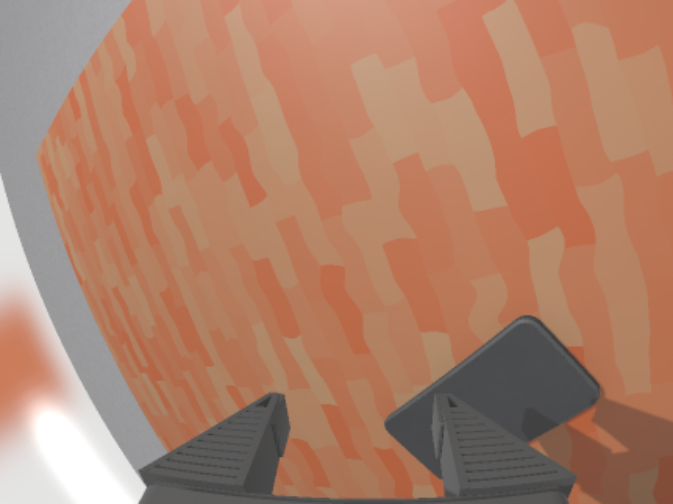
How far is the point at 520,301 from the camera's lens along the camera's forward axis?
229 mm

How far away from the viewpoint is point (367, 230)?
0.27m

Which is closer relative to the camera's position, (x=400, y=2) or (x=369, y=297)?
(x=400, y=2)

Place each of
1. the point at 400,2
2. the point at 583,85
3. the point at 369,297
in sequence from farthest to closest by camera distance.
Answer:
the point at 369,297 > the point at 400,2 > the point at 583,85

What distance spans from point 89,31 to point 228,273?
231.7cm

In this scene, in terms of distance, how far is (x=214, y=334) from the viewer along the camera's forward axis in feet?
1.32

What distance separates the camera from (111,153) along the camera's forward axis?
1.353ft

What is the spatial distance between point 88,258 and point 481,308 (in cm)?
51.8

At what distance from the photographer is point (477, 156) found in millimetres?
217

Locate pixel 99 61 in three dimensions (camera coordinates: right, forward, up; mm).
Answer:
(-260, 383, 205)

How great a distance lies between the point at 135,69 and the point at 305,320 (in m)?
0.28

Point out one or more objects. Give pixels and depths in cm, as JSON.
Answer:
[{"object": "phone", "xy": [503, 389], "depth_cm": 24.3}]

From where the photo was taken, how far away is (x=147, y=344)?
1.639ft

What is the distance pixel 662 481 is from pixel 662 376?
0.09 m

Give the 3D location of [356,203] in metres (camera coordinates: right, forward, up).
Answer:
(0.013, 0.268, 0.031)

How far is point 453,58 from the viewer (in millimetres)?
206

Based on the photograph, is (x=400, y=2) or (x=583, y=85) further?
(x=400, y=2)

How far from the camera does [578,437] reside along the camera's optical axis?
0.23 m
